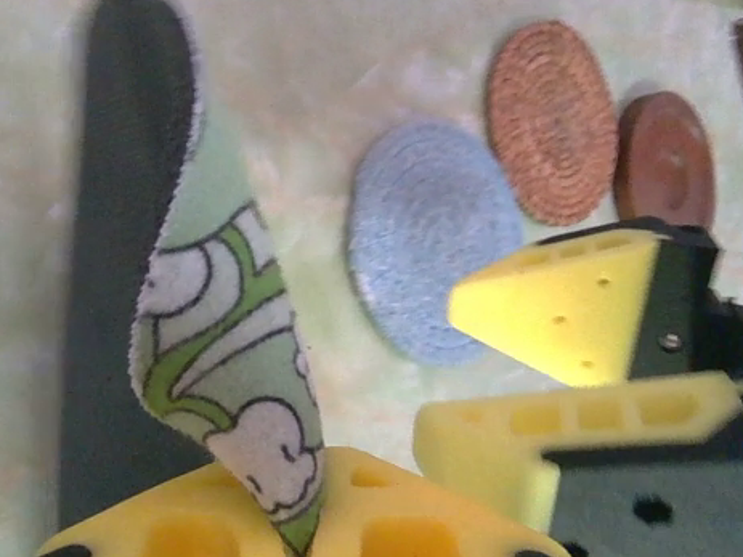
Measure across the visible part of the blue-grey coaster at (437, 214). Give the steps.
Actual size ≈ 10.6 cm
Edges: (435, 122), (435, 365)
Apparent size = 365 - 122 = 243 px
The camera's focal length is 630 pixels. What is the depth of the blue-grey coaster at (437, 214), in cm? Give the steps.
Depth = focal length · actual size / apparent size = 630 · 10.6 / 243 = 27.5 cm
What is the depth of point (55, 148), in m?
0.19
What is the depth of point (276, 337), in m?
0.06
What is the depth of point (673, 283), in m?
0.17
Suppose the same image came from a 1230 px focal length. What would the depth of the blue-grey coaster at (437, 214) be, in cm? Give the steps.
Depth = focal length · actual size / apparent size = 1230 · 10.6 / 243 = 53.7 cm
